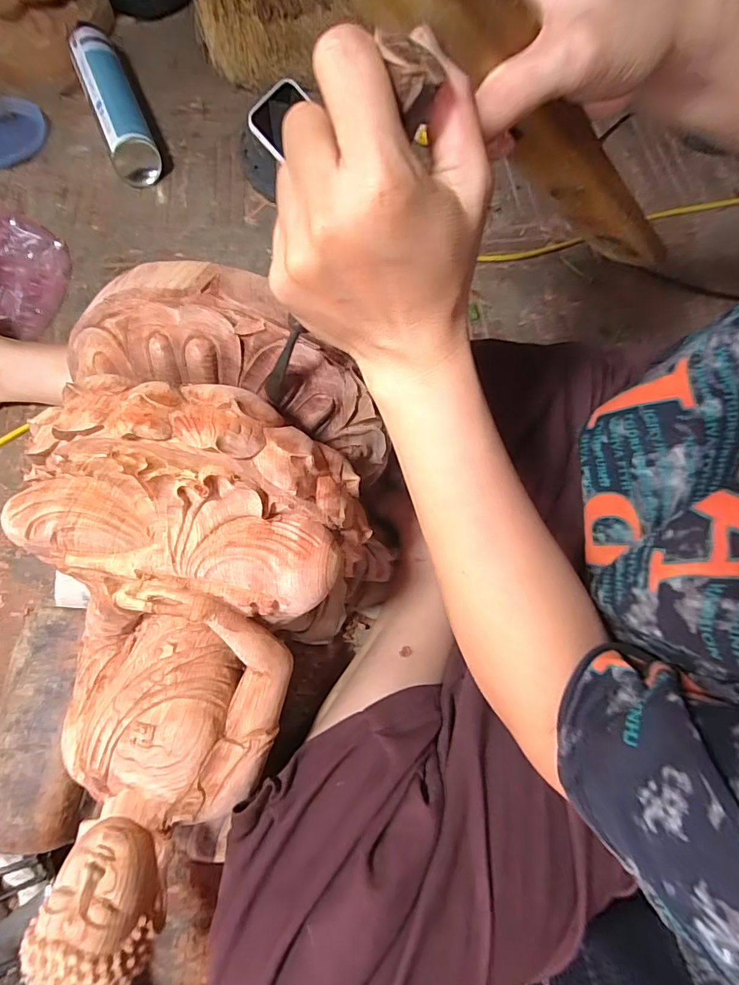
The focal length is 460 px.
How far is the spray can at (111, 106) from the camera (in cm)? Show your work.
Edges: (84, 24), (148, 187)
Physical size ≈ 25.2 cm
Size in the image = sqrt((148 - 84)^2 + (187 - 24)^2) = 175 px
Distance from the camera = focal length * physical size / size in the image = 460 * 25.2 / 175 = 66.2 cm
